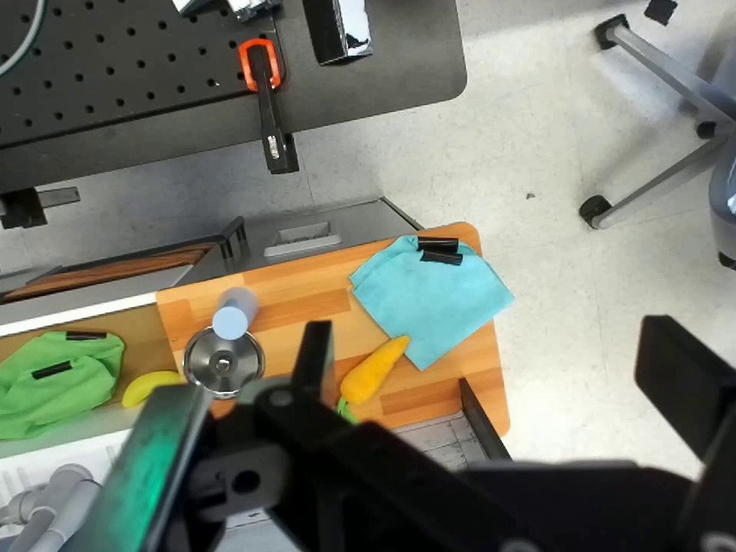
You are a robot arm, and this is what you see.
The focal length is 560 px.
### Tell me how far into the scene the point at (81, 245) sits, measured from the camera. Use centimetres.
approximately 123.0 cm

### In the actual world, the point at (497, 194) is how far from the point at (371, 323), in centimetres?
approximately 66.9 cm

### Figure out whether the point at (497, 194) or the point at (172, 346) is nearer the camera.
the point at (172, 346)

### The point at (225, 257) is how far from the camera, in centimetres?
approximately 81.5 cm

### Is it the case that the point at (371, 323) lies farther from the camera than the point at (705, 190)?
no

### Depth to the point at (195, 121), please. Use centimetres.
approximately 63.0 cm

